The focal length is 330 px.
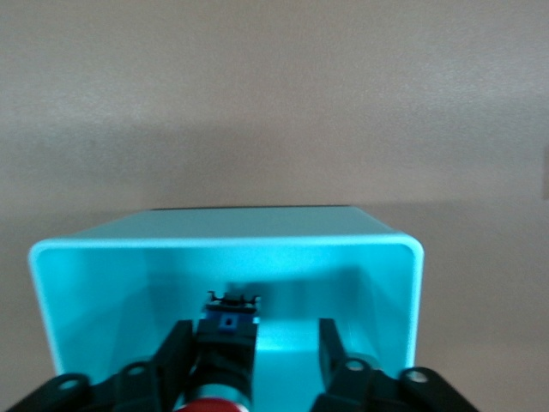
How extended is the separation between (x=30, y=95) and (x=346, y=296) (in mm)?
206

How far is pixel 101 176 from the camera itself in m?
0.184

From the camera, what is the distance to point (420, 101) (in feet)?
0.549

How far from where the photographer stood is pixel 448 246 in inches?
7.33

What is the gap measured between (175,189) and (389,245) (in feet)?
0.379

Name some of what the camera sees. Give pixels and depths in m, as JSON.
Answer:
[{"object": "cyan box", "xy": [223, 241], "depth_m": 0.118}, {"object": "red button", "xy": [225, 355], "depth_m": 0.133}]

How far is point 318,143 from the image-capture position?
0.573 ft

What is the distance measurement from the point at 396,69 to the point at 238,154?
9.1 centimetres

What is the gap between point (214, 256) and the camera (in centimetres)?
19.2

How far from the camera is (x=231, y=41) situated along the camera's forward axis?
164 mm

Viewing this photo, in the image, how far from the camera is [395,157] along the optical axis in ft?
0.574

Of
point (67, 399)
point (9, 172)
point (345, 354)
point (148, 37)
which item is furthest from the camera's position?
point (9, 172)

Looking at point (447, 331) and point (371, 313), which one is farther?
point (447, 331)

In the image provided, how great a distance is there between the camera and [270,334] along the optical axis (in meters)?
0.204

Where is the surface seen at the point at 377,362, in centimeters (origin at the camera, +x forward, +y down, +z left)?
(15.6, 7.2, -4.7)

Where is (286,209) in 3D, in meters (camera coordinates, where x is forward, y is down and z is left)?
(0.178, 0.000, -0.005)

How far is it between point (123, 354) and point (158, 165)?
10.1cm
